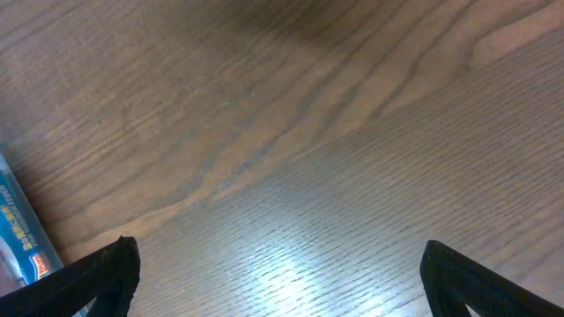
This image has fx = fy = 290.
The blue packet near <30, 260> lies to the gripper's left.
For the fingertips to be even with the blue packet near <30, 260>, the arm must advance 11cm.
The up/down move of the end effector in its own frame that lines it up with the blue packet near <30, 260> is 11cm down.
